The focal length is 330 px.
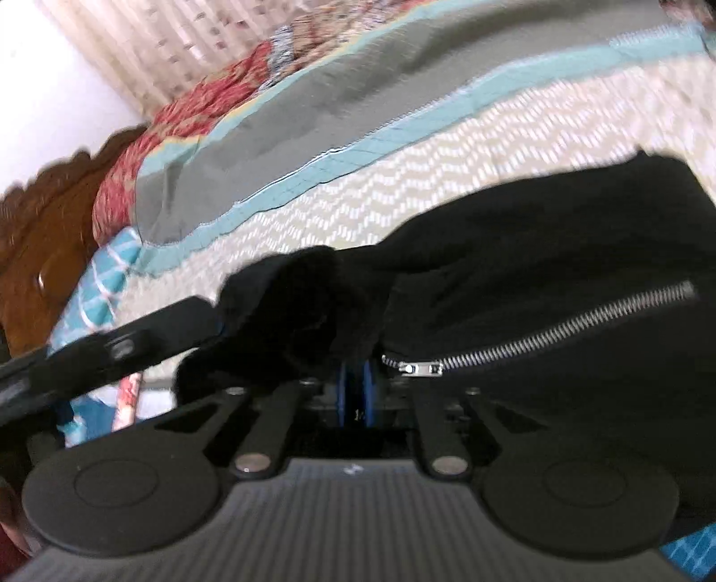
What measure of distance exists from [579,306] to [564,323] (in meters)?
0.01

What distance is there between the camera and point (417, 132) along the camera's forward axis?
37.9 centimetres

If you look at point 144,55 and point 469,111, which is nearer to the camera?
point 469,111

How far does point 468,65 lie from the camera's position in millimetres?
394

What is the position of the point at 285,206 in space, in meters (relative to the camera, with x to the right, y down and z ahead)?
(-0.092, -0.115, 0.460)

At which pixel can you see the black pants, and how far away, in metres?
(515, 278), 0.156 metres

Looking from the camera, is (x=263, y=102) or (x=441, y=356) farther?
(x=263, y=102)

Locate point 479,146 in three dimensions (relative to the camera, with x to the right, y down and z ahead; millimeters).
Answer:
(127, -138, 290)

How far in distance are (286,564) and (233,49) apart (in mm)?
1486

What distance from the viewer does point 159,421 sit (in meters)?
0.07

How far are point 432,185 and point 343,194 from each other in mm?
122

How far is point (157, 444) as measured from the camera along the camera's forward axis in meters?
0.06

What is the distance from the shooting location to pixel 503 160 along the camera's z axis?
257 millimetres

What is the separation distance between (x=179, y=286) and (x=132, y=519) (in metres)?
0.58

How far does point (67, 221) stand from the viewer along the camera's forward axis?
32.59 inches

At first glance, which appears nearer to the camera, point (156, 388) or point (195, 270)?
point (156, 388)

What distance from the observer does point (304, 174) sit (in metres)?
0.49

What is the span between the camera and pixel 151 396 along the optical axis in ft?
1.21
